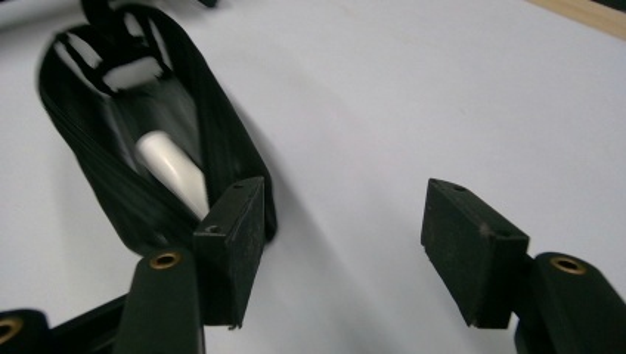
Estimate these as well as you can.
Q: From the camera, how far is the surface at (28, 280)?
1. 112 mm
2. 182 mm
3. 69 mm
A: 2
Q: how far the white tube at (176, 171) from the surface at (368, 155)
1. 125 mm
2. 34 mm
3. 240 mm
4. 65 mm
A: 1
Q: Which is at a greater distance from the camera, the white tube at (176, 171) or the surface at (510, 114)?
1. the surface at (510, 114)
2. the white tube at (176, 171)
A: 1
Q: Need the closer of the surface at (319, 49) and the surface at (368, 155) to the camera.
1. the surface at (319, 49)
2. the surface at (368, 155)
A: 2
